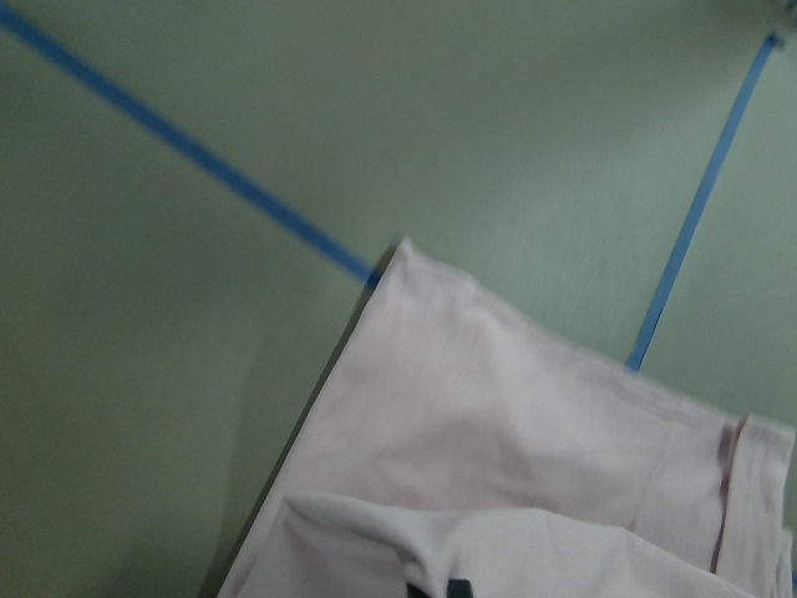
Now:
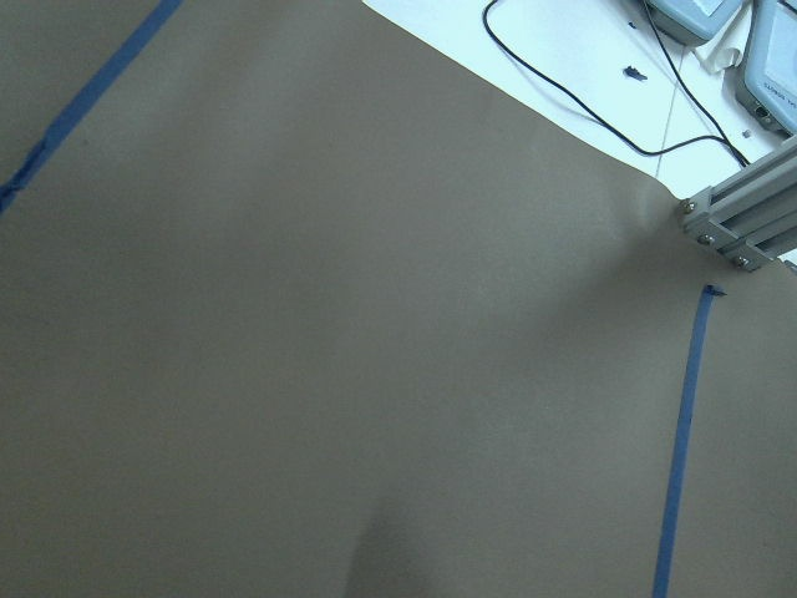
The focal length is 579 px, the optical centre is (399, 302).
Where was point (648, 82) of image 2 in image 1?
out of view
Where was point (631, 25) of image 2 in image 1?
out of view
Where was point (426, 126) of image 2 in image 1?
out of view
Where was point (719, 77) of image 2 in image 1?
out of view
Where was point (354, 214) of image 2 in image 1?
out of view
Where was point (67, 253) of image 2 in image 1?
out of view
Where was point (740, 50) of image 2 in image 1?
out of view
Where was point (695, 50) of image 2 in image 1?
out of view
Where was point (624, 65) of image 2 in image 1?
out of view
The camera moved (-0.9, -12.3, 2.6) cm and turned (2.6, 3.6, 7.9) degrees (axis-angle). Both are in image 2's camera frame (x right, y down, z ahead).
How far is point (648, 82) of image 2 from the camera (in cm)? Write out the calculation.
Match in image 1: out of view, so can't triangulate
Estimated depth ~ 64.2 cm
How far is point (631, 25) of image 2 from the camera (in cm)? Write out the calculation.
Match in image 1: out of view, so can't triangulate
Estimated depth ~ 66.9 cm
